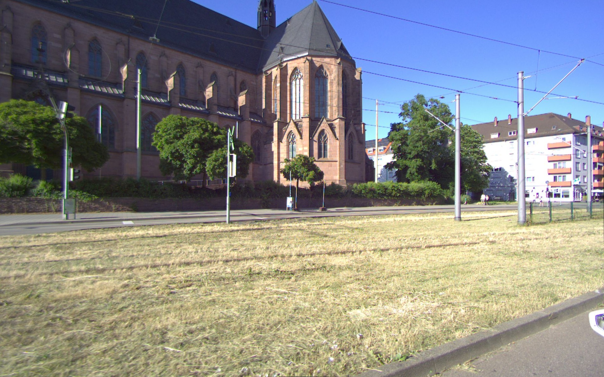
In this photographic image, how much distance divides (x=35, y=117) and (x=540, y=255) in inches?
1084

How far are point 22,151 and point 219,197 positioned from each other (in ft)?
47.4

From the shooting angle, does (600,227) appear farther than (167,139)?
No

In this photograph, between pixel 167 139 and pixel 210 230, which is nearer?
pixel 210 230

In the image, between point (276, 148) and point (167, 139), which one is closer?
point (167, 139)

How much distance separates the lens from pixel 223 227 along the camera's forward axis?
41.9ft

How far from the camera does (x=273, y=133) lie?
4490cm

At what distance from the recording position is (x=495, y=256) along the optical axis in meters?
6.78

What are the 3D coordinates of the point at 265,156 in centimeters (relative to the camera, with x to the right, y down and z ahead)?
(-594, -493, 4695)

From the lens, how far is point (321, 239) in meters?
9.39

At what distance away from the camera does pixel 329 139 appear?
1691 inches

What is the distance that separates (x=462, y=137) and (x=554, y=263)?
69.7 m

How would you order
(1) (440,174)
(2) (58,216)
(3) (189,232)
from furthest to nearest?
1. (1) (440,174)
2. (2) (58,216)
3. (3) (189,232)

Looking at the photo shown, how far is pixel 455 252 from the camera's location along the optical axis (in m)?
7.34

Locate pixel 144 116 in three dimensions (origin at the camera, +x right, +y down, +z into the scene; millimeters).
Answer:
(-18845, -8477, 36633)

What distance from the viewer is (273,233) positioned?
10.8 m

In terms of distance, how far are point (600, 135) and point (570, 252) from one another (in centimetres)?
10133

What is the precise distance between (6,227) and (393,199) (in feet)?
121

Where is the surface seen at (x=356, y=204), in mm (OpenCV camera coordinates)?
(5773, 1453, 34290)

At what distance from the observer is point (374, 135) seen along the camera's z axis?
40.9 meters

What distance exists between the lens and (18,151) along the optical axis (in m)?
21.6

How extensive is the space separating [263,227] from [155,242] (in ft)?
15.8

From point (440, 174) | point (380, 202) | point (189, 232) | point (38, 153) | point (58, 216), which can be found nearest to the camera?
point (189, 232)
